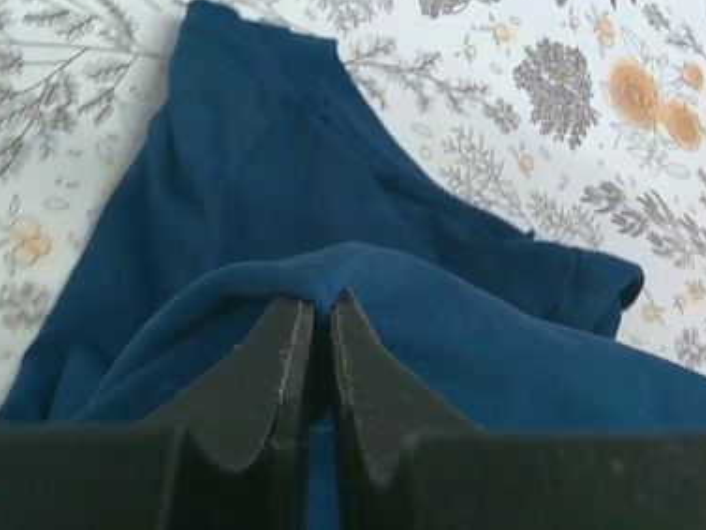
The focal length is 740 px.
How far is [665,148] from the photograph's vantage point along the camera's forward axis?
43.2 centimetres

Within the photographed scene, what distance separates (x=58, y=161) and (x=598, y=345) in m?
0.199

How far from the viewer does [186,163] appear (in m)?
0.265

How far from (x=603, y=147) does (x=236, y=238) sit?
0.231 meters

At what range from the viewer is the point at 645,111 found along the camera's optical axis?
429mm

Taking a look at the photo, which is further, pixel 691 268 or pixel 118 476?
pixel 691 268

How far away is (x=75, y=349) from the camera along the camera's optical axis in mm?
252

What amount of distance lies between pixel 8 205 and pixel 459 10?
242mm

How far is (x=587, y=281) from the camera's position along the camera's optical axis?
335 mm

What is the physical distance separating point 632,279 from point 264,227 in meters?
0.178

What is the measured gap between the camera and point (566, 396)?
7.37 inches

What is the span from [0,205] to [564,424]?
203mm

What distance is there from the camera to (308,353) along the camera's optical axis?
0.115 meters

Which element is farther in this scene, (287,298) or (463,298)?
(463,298)

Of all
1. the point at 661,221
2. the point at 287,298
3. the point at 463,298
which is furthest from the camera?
the point at 661,221

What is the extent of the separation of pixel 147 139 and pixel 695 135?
1.108 feet

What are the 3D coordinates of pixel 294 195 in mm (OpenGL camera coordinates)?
(-24, 28, -295)

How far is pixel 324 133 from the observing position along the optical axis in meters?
0.306

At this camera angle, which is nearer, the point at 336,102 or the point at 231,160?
the point at 231,160

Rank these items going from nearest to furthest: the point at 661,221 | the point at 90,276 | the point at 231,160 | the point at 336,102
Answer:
the point at 90,276, the point at 231,160, the point at 336,102, the point at 661,221

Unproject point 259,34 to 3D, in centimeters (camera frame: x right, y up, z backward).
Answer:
(-3.9, 9.5, -29.6)

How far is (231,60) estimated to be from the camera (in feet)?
0.922

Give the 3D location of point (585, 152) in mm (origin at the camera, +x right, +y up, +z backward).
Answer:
(126, 61, -400)
